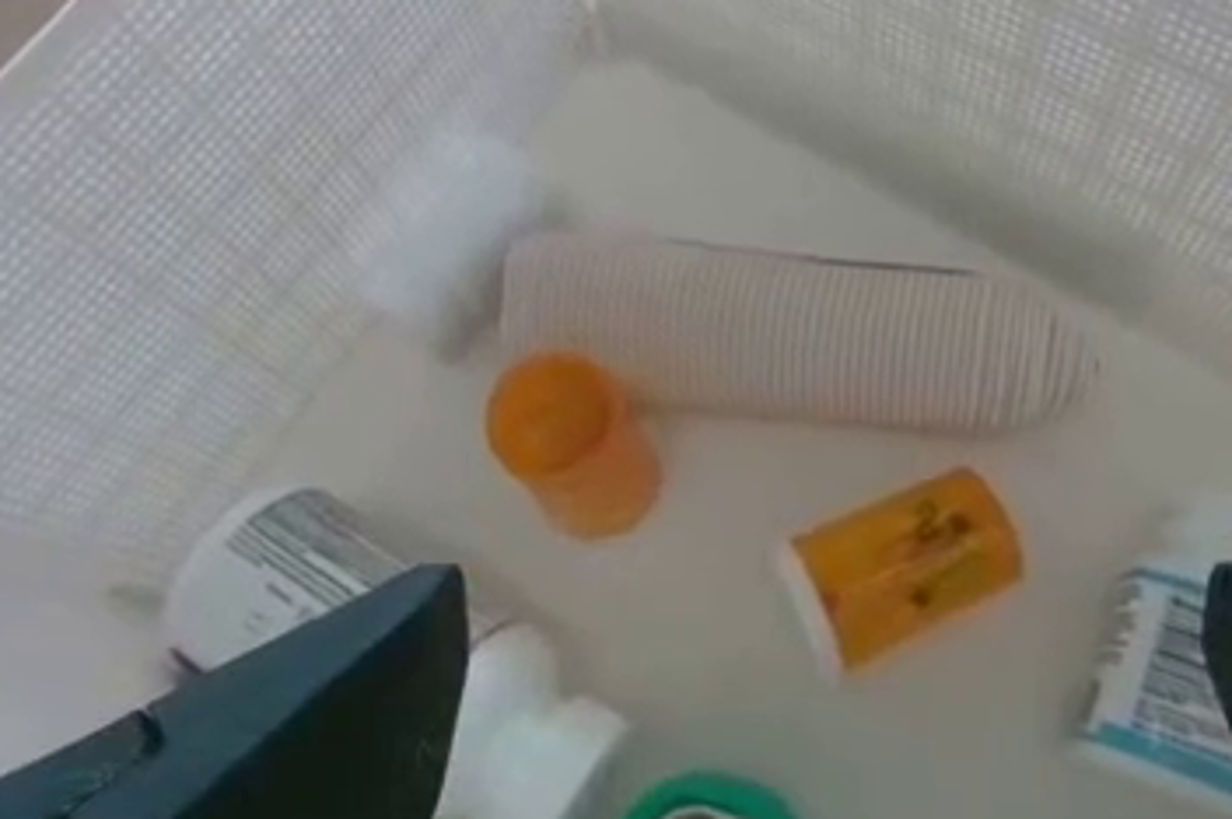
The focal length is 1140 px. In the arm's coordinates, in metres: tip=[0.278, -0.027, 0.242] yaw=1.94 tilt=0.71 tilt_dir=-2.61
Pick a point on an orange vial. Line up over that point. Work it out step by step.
Orange vial: pixel (911, 568)
Going straight down, the gripper lands at: (913, 771)
Gap right in the picture: about 0.002 m
Gap up in the picture: about 0.057 m
Picture right, in the arm's axes = (cos(yaw), sin(yaw)) = (cos(1.94), sin(1.94)) = (-0.361, 0.933)
Picture up, in the arm's axes = (-sin(yaw), cos(yaw)) = (-0.933, -0.361)
Move = gap right * picture right + gap up * picture up = 0.002 * (-0.361, 0.933) + 0.057 * (-0.933, -0.361) = (-0.054, -0.019) m
Target = tip + move = (0.278, -0.027) + (-0.054, -0.019) = (0.224, -0.046) m
Length of the move = sqrt((-0.054)^2 + (-0.019)^2) = 0.057 m
Lined up before moving (within 0.02 m)? 0.057 >= 0.02, so no
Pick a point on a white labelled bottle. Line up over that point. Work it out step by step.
White labelled bottle: pixel (295, 565)
Going straight down, the gripper lands at: (913, 771)
Gap right in the picture: about -0.163 m
Gap up in the picture: about 0.050 m
Picture right, in the arm's axes = (cos(yaw), sin(yaw)) = (cos(1.94), sin(1.94)) = (-0.361, 0.933)
Picture up, in the arm's axes = (-sin(yaw), cos(yaw)) = (-0.933, -0.361)
Move = gap right * picture right + gap up * picture up = -0.163 * (-0.361, 0.933) + 0.050 * (-0.933, -0.361) = (0.012, -0.170) m
Target = tip + move = (0.278, -0.027) + (0.012, -0.170) = (0.290, -0.197) m
Length of the move = sqrt(0.012^2 + (-0.170)^2) = 0.170 m
Lined up before moving (within 0.02 m)? 0.170 >= 0.02, so no
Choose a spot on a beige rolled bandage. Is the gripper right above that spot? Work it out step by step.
Beige rolled bandage: pixel (796, 334)
Going straight down, the gripper lands at: (913, 771)
Gap right in the picture: about -0.032 m
Gap up in the picture: about 0.136 m
Picture right, in the arm's axes = (cos(yaw), sin(yaw)) = (cos(1.94), sin(1.94)) = (-0.361, 0.933)
Picture up, in the arm's axes = (-sin(yaw), cos(yaw)) = (-0.933, -0.361)
Move = gap right * picture right + gap up * picture up = -0.032 * (-0.361, 0.933) + 0.136 * (-0.933, -0.361) = (-0.115, -0.079) m
Target = tip + move = (0.278, -0.027) + (-0.115, -0.079) = (0.163, -0.106) m
Length of the move = sqrt((-0.115)^2 + (-0.079)^2) = 0.140 m
Lined up (within 0.02 m)? 0.140 >= 0.02, so no
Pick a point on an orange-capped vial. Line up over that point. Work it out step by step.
Orange-capped vial: pixel (565, 439)
Going straight down, the gripper lands at: (913, 771)
Gap right in the picture: about -0.101 m
Gap up in the picture: about 0.095 m
Picture right, in the arm's axes = (cos(yaw), sin(yaw)) = (cos(1.94), sin(1.94)) = (-0.361, 0.933)
Picture up, in the arm's axes = (-sin(yaw), cos(yaw)) = (-0.933, -0.361)
Move = gap right * picture right + gap up * picture up = -0.101 * (-0.361, 0.933) + 0.095 * (-0.933, -0.361) = (-0.052, -0.129) m
Target = tip + move = (0.278, -0.027) + (-0.052, -0.129) = (0.226, -0.156) m
Length of the move = sqrt((-0.052)^2 + (-0.129)^2) = 0.139 m
Lined up before moving (within 0.02 m)? 0.139 >= 0.02, so no
